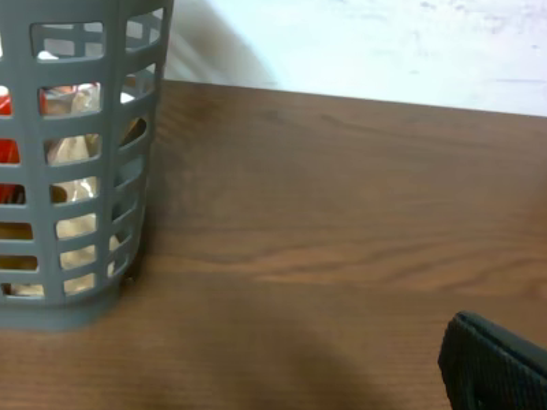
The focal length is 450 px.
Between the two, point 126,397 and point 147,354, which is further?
point 147,354

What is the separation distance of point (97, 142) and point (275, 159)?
0.30 m

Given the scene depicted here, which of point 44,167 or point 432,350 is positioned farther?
point 432,350

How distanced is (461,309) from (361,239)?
8.9 centimetres

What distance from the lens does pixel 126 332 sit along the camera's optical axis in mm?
273

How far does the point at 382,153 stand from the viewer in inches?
20.74

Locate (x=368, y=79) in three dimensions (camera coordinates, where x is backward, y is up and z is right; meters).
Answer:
(-0.635, 0.174, 0.129)

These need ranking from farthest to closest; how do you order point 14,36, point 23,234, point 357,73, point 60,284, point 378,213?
1. point 357,73
2. point 378,213
3. point 60,284
4. point 23,234
5. point 14,36

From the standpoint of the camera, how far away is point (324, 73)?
2.035ft

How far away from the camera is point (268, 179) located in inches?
17.36

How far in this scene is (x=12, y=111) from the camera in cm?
14.5

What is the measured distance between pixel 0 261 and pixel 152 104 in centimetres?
11.3

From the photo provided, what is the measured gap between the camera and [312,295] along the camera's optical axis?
33.1 centimetres

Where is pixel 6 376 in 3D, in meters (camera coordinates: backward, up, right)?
(-0.232, -0.097, -0.150)

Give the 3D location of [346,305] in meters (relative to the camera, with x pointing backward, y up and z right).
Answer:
(-0.331, -0.072, 0.051)

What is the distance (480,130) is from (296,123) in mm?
255

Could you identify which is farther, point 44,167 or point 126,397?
point 126,397

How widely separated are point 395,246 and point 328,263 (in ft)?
0.22

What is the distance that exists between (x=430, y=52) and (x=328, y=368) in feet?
1.59

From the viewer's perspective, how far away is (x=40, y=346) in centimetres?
25.1

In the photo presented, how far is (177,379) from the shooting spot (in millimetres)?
256

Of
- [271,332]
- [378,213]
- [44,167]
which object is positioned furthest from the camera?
[378,213]

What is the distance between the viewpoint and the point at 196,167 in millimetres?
436
